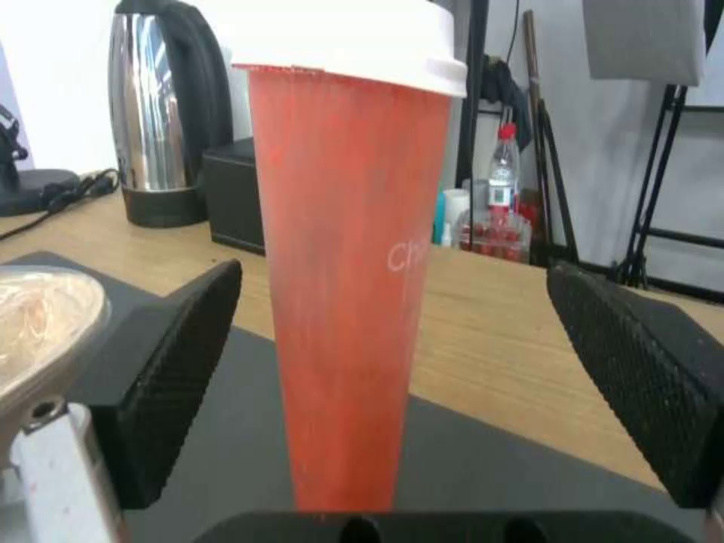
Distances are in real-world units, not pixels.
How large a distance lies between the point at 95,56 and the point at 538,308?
2.851ft

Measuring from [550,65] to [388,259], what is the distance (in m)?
2.49

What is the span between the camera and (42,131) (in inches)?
34.28

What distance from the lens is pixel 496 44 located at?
219.8 cm

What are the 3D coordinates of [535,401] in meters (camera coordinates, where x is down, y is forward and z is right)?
(0.078, 0.289, 0.136)

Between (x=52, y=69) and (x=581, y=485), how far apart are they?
108.1 cm

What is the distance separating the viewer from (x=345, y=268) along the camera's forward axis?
13.4 cm

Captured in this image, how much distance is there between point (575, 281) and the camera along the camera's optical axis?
0.352 ft

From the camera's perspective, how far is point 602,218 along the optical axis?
7.432 feet

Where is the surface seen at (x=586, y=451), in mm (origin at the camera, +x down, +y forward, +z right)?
(94, 253, 154)

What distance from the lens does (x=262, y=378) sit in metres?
0.30

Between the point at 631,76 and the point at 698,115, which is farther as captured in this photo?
the point at 698,115

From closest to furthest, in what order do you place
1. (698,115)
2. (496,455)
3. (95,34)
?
(496,455)
(95,34)
(698,115)

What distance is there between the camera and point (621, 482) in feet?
0.76

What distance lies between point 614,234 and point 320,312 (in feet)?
8.68

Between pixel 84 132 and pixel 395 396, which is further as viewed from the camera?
pixel 84 132

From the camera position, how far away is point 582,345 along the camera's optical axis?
0.10 meters
